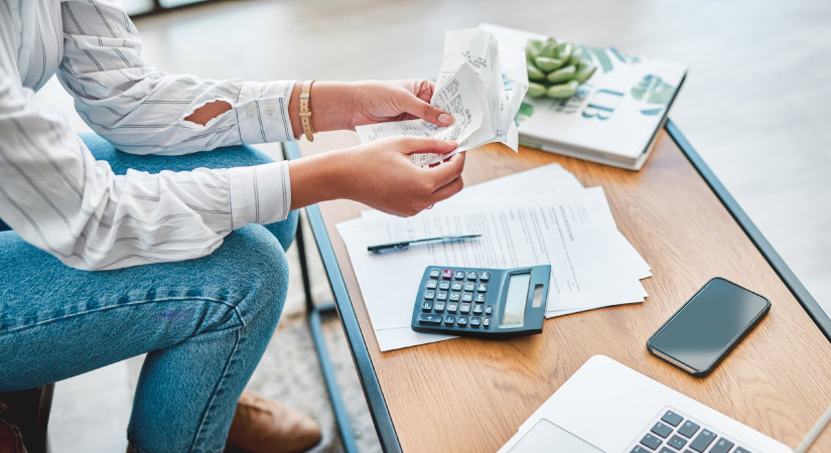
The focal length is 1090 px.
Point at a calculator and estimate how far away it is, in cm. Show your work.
Position in the image: (481, 301)
Edges: (415, 304), (547, 298)
Span in the image = √((547 − 415)² + (304 − 298)²) = 132 px
Real span ≈ 14.1 cm
Depth = focal length × real span / span in the image = 1090 × 14.1 / 132 = 116.4 cm
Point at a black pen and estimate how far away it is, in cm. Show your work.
Position in the image: (421, 241)
Edges: (367, 250), (480, 235)
Span in the image = √((480 − 367)² + (250 − 235)²) = 114 px
Real span ≈ 13.2 cm
Depth = focal length × real span / span in the image = 1090 × 13.2 / 114 = 126.2 cm
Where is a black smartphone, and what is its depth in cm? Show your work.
Position in the image: (708, 326)
Edges: (661, 357), (755, 293)
Span in the image = √((755 − 661)² + (357 − 293)²) = 114 px
Real span ≈ 12.0 cm
Depth = focal length × real span / span in the image = 1090 × 12.0 / 114 = 114.7 cm
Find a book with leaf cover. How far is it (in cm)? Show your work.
Position in the image: (600, 106)
Edges: (524, 102), (667, 110)
Span in the image = √((667 − 524)² + (110 − 102)²) = 143 px
Real span ≈ 18.4 cm
Depth = focal length × real span / span in the image = 1090 × 18.4 / 143 = 140.3 cm
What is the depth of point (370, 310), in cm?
118.6
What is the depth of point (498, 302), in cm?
116.3
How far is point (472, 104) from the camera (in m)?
1.19
